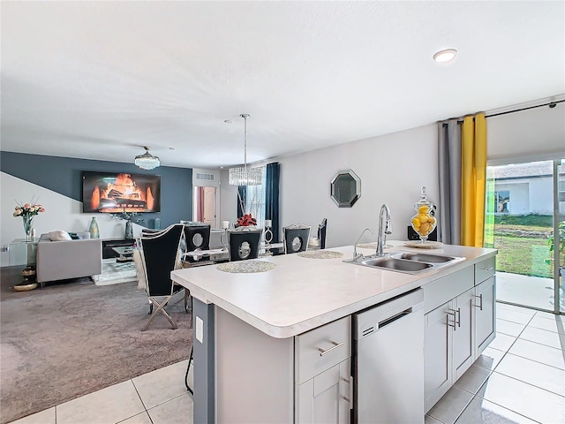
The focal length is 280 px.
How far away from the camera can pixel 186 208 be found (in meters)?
8.48

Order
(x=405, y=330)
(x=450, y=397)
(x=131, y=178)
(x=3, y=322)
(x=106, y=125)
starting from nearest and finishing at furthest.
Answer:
1. (x=405, y=330)
2. (x=450, y=397)
3. (x=3, y=322)
4. (x=106, y=125)
5. (x=131, y=178)

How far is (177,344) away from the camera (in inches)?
101

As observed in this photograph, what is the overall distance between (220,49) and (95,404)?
8.63ft

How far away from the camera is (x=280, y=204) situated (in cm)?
669

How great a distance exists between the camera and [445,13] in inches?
68.9

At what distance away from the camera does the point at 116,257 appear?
684 cm

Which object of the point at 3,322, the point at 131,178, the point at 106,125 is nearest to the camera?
the point at 3,322

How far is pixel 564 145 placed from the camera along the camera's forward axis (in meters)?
3.05

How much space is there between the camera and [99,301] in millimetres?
3727

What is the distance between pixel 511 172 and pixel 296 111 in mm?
2878

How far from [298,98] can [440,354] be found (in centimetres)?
268

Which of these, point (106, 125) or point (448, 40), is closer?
point (448, 40)

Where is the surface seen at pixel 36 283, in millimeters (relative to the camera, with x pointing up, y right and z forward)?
(-1158, -3957, 4430)

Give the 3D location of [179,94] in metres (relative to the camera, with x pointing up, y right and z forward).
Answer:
(1.27, -1.12, 2.99)

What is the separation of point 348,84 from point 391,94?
61 centimetres

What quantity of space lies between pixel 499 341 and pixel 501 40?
260 cm

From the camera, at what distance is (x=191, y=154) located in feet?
20.5

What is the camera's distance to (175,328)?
9.48 ft

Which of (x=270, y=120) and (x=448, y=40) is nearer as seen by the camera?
(x=448, y=40)

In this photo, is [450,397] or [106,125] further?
[106,125]

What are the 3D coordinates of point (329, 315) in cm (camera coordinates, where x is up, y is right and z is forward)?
(-37, 17, 97)

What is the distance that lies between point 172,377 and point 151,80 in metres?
2.61
